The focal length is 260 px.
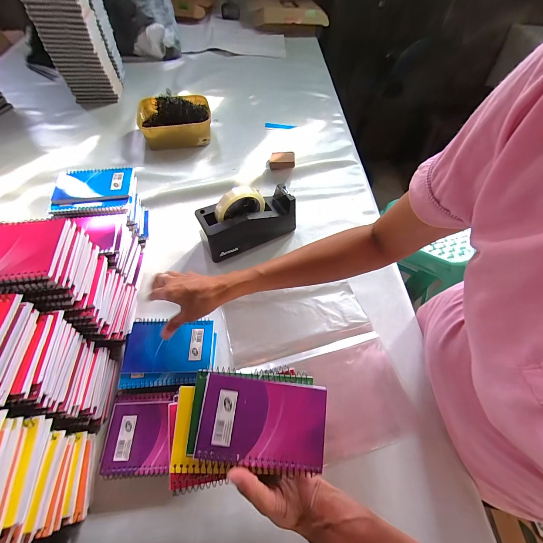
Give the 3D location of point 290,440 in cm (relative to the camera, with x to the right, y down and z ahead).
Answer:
(1.9, 17.5, 27.5)

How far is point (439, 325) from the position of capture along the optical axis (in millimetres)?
394

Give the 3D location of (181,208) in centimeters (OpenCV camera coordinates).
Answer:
(-22.5, -15.7, 64.9)

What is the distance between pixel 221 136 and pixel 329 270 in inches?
28.37

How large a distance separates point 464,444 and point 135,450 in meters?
0.441

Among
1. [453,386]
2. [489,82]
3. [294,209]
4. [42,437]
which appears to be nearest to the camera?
[42,437]

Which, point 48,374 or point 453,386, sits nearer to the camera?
point 48,374

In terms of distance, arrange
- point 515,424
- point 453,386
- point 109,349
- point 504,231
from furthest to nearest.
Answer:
point 109,349 > point 453,386 > point 515,424 > point 504,231

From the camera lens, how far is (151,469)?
336 mm

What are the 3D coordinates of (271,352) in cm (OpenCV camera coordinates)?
(0.0, 13.9, 45.5)

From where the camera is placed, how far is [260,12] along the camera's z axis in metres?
1.237

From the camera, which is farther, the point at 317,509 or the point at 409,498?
the point at 409,498

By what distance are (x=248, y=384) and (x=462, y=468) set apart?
353 millimetres

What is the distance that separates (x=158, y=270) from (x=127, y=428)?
0.399 meters

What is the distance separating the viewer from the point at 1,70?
904 mm

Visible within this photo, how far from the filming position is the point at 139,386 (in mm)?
386

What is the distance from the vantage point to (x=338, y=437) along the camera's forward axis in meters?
0.395

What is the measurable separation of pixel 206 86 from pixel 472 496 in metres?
1.268

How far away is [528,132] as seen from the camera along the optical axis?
0.165m

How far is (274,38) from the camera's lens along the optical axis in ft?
4.077

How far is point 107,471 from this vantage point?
1.092ft

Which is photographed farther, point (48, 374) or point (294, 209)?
point (294, 209)

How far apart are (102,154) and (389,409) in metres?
0.922
